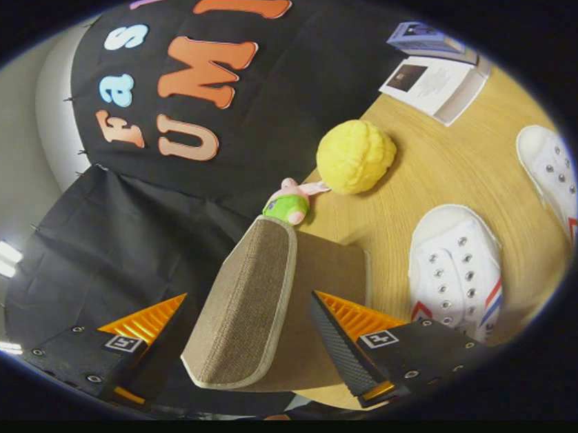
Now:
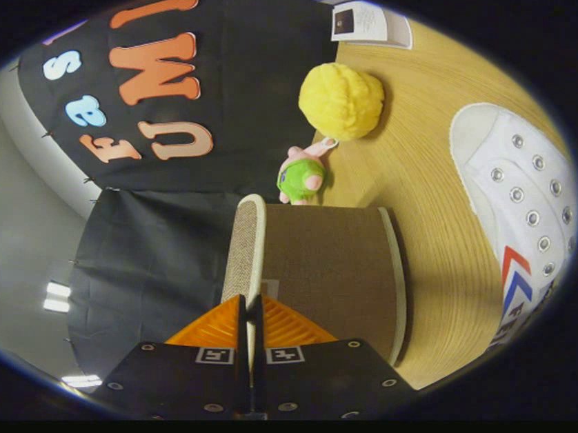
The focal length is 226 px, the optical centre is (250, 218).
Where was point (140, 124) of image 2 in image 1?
[159, 116]
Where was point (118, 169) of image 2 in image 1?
[116, 151]
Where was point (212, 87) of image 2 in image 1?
[242, 102]
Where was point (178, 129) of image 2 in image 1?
[192, 132]
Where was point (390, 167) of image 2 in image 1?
[370, 225]
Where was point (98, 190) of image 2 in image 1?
[88, 165]
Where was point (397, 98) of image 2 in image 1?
[401, 169]
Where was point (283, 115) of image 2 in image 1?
[291, 145]
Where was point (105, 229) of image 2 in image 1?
[79, 204]
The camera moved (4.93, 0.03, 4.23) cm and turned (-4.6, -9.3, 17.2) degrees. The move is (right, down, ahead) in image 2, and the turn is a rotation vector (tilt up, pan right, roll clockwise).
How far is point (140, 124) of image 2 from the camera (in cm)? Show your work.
Match in image 1: (159, 116)
Lens distortion: too large to triangulate
Depth by eye ~ 72.8 cm
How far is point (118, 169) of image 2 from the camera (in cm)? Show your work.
Match in image 1: (116, 151)
Lens distortion: too large to triangulate
Depth by eye ~ 98.9 cm
